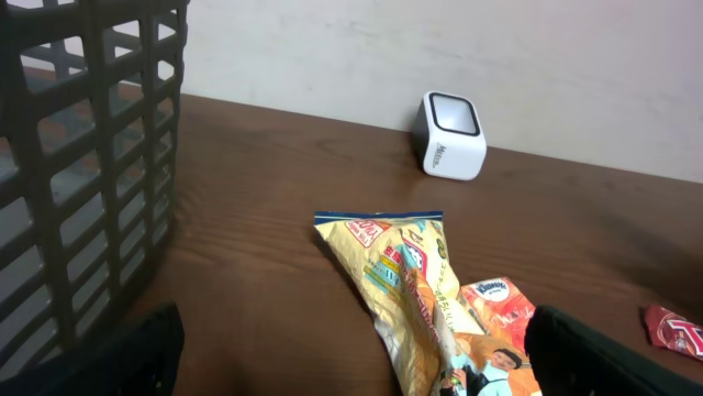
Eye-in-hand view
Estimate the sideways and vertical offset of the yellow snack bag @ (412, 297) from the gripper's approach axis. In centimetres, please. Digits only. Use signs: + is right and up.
4.2, -10.2
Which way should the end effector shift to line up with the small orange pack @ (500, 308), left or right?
right
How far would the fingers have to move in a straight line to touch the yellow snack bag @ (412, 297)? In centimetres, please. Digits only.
16.7
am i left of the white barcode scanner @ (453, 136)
Yes.
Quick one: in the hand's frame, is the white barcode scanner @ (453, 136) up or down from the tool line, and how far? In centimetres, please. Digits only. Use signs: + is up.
-6.8
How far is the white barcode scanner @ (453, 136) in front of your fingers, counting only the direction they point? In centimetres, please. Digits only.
41.0
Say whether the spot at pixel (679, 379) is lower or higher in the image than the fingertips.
Lower.
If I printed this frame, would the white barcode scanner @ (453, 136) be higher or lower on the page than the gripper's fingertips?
Higher.
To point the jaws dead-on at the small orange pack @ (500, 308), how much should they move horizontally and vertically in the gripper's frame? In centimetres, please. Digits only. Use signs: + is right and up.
12.3, -14.2
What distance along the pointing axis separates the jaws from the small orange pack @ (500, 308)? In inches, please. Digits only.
6.2
